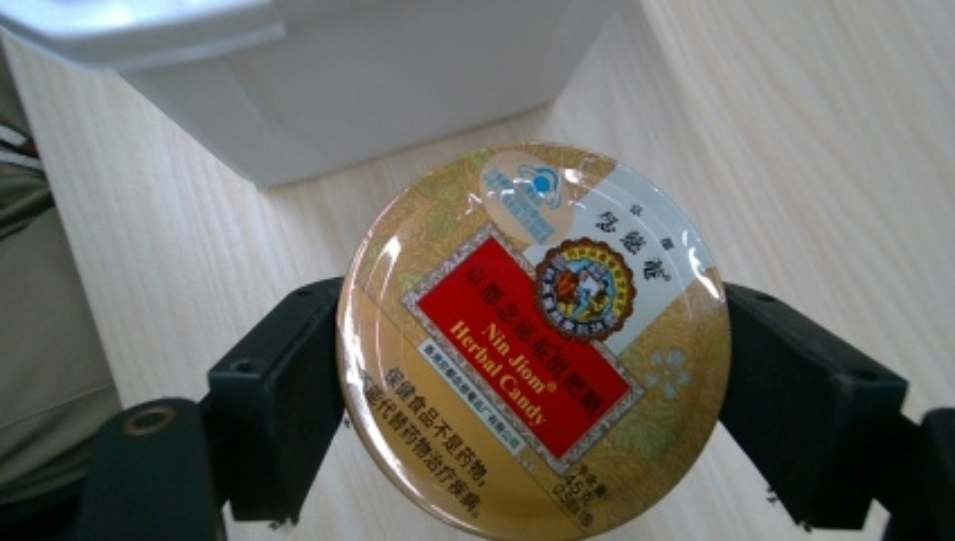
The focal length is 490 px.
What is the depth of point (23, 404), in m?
0.26
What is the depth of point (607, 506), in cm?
7.7
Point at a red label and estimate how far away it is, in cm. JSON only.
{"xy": [546, 370], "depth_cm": 7.8}
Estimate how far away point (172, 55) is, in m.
0.10
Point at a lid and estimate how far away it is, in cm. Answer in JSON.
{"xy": [534, 321], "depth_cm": 7.8}
